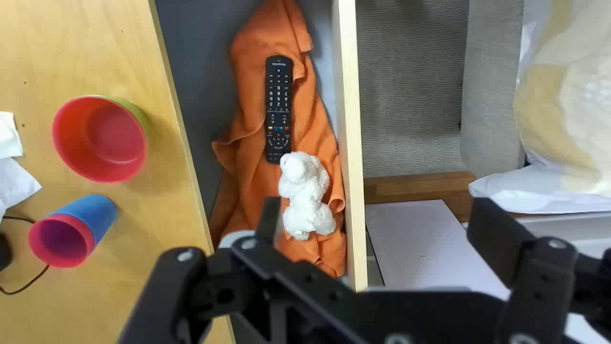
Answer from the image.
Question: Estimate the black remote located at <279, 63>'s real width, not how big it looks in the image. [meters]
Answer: roughly 0.049 meters

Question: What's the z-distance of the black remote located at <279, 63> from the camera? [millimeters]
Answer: Roughly 661 millimeters from the viewpoint.

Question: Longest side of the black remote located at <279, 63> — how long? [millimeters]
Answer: Best guess, 211 millimeters.

